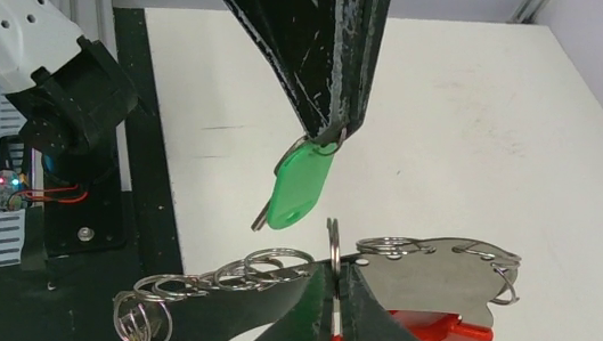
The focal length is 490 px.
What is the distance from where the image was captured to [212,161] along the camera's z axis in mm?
567

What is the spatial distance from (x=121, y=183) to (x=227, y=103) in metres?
0.165

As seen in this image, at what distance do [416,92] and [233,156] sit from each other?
0.296 metres

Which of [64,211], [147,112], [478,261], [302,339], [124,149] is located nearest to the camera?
[302,339]

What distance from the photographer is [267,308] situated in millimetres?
154

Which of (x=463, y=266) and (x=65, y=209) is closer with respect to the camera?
(x=463, y=266)

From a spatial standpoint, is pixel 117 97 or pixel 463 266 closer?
pixel 463 266

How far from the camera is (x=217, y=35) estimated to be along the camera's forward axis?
0.685m

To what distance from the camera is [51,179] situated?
1.652 ft

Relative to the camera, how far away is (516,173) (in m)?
0.665

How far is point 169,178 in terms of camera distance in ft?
1.792

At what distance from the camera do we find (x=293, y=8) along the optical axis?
0.473 ft

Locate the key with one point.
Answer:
[300, 183]

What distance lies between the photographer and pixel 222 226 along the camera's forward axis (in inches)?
20.51

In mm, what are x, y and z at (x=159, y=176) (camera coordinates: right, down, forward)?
(-152, 7, 545)

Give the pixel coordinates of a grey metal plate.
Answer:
[426, 273]

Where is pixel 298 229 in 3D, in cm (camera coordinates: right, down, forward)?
(-0.3, 6.5, 53.6)

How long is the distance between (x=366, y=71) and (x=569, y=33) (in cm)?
89.4

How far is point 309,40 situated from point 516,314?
50.0 centimetres
